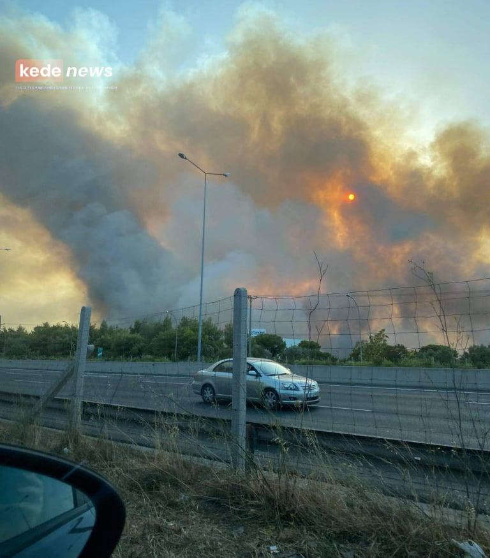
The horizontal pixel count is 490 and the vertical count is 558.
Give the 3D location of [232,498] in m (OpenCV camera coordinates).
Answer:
(-0.11, 1.88, 3.91)

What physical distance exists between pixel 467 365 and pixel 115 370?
9025mm

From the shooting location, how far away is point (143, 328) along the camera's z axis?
34.0ft

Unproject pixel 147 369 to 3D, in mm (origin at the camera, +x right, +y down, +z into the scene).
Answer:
(-2528, 2354, 11844)

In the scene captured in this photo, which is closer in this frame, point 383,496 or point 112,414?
point 383,496

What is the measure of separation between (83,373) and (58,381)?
58cm

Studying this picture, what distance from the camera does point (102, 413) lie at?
6.38m

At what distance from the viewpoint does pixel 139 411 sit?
6.12 meters

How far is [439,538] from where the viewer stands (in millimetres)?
2893

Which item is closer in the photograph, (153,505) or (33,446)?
(153,505)

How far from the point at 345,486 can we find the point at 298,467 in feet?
1.56

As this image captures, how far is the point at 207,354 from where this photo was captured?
6.34 metres

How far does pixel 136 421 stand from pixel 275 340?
7.18ft

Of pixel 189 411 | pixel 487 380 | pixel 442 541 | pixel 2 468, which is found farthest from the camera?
pixel 487 380

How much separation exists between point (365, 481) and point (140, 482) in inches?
85.1

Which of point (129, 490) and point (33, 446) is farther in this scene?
point (33, 446)

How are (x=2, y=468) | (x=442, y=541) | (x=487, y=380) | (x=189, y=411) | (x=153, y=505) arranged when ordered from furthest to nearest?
(x=487, y=380)
(x=189, y=411)
(x=153, y=505)
(x=442, y=541)
(x=2, y=468)

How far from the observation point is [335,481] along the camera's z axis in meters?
3.69

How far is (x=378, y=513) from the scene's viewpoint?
3.25 m

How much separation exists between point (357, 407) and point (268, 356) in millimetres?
7235

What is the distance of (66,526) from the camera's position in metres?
1.75

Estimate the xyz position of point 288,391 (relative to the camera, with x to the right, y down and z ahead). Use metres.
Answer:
(0.69, 1.77, 7.17)

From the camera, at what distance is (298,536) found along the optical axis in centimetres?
326
